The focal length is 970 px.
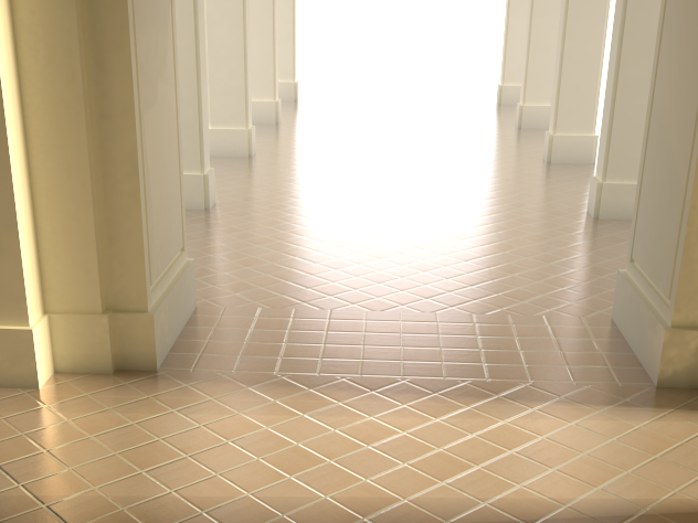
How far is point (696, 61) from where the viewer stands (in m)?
6.50

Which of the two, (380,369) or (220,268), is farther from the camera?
(220,268)

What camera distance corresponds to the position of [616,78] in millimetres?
11346

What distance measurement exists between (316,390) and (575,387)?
1.79 meters

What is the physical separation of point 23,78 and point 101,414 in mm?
2177

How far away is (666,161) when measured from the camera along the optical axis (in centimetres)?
702

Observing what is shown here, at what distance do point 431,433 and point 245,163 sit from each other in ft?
31.6

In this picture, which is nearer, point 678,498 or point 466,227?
point 678,498

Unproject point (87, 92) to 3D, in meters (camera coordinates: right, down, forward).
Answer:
(-1.68, -1.08, 6.38)

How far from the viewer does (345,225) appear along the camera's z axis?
11.2m

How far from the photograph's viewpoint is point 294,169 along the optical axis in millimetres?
14572

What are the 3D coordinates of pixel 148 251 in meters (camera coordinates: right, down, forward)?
(-1.40, -0.07, 6.80)

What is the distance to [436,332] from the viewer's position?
771 centimetres

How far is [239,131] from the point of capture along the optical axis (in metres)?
15.5

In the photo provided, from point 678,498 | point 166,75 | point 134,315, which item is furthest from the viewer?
point 166,75

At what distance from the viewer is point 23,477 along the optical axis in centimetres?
526

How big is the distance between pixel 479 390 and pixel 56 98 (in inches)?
132

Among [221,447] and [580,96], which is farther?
[580,96]

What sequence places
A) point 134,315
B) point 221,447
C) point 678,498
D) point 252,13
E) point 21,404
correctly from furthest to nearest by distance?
point 252,13 → point 134,315 → point 21,404 → point 221,447 → point 678,498

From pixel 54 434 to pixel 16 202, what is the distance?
4.95ft

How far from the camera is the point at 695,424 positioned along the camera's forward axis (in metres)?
6.11

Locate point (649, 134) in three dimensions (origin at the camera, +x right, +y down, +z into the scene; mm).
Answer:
(2259, -940, 7509)

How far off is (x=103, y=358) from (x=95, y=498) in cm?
182
